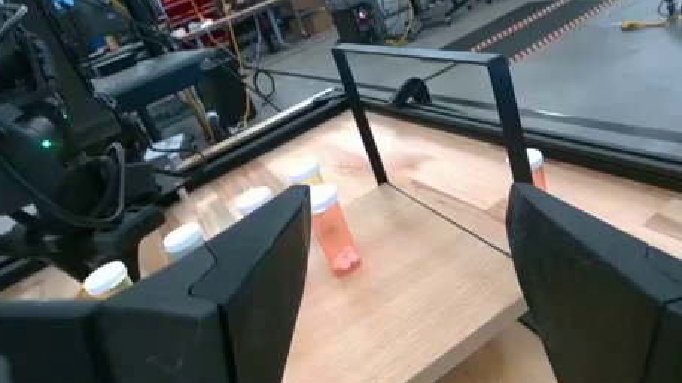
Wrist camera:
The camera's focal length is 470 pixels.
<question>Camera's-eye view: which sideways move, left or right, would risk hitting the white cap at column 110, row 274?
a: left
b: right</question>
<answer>a</answer>
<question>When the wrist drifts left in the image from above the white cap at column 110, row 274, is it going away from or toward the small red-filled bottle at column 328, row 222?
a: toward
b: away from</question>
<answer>b</answer>
